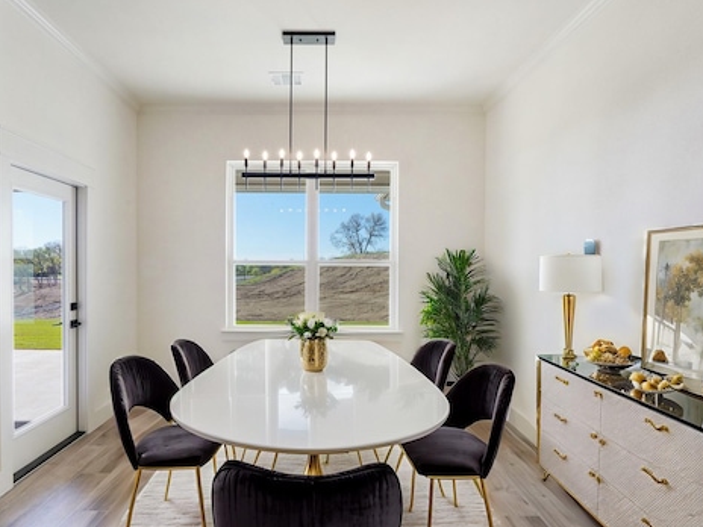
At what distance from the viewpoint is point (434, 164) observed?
14.9 feet

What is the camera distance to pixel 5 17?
2.45 m

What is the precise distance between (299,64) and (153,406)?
2.74 meters

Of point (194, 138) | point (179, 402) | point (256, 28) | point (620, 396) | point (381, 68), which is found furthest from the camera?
point (194, 138)

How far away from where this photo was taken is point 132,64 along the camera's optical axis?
3409 mm

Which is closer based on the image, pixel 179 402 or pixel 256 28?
pixel 179 402

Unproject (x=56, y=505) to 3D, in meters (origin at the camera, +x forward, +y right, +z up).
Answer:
(2.33, -1.69, -1.39)

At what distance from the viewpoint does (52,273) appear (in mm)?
3084

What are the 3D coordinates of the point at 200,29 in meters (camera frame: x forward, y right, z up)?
(2.92, -1.04, 1.61)

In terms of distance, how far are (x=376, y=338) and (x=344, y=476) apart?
3.41 metres

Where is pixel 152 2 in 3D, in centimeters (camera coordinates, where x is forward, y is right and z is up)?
(259, -123, 161)

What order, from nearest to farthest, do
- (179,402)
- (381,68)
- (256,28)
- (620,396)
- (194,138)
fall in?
(179,402) < (620,396) < (256,28) < (381,68) < (194,138)

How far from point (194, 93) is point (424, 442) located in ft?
11.8

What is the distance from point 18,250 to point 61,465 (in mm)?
1498

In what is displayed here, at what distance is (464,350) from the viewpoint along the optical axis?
412cm

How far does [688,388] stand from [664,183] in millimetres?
998

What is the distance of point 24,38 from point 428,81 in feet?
9.95

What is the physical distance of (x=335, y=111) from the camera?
444 centimetres

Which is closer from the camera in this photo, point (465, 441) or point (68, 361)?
point (465, 441)

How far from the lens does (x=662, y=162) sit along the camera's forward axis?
2.36m

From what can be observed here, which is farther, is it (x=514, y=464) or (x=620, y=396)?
(x=514, y=464)

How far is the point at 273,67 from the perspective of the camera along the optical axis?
138 inches

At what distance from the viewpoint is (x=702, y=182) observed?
212cm
